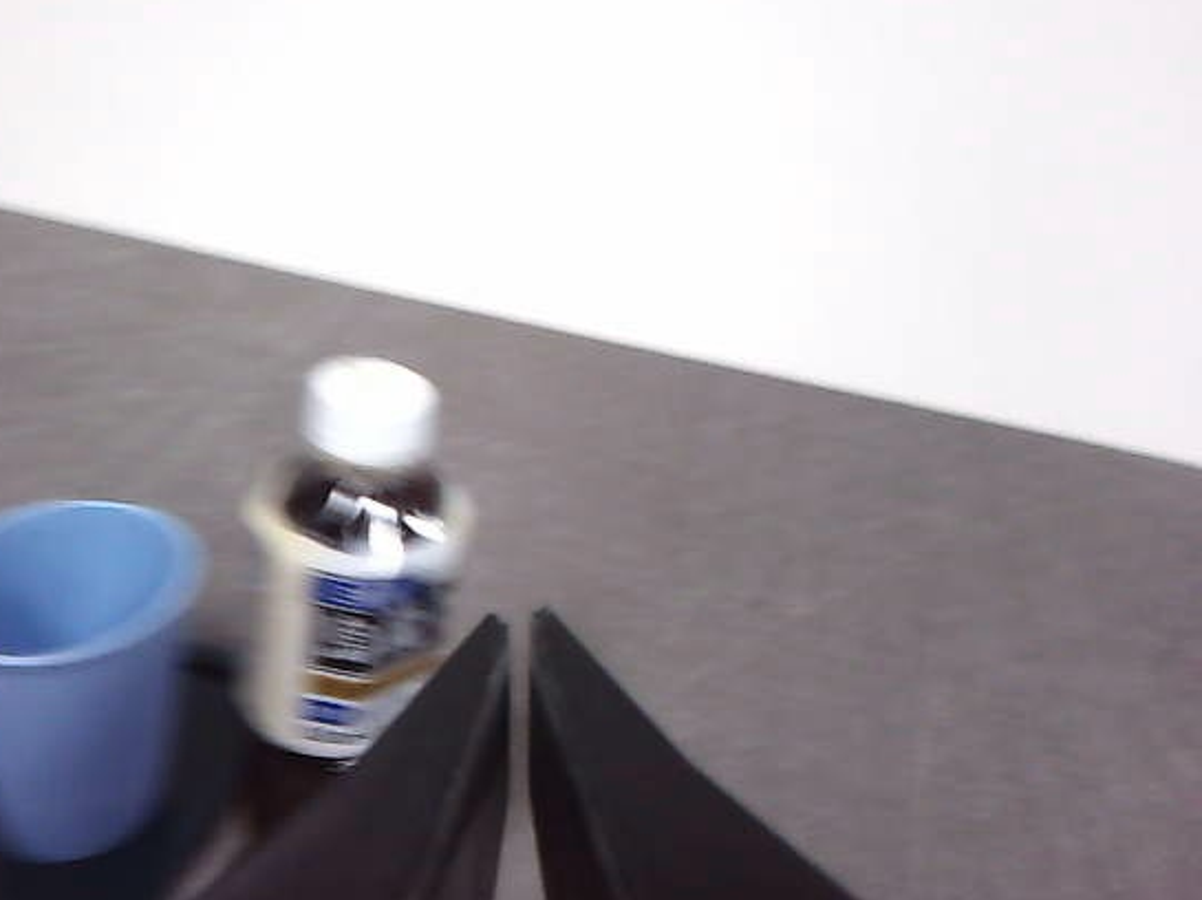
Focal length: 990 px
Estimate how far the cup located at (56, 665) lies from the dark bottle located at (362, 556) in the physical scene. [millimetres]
Around 107 millimetres.
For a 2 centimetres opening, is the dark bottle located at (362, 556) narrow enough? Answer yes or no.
No.
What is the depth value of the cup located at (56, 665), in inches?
Around 11.6 inches.
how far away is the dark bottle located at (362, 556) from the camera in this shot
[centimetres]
Around 26.4 centimetres.
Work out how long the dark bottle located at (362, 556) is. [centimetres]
Around 11.8 centimetres.
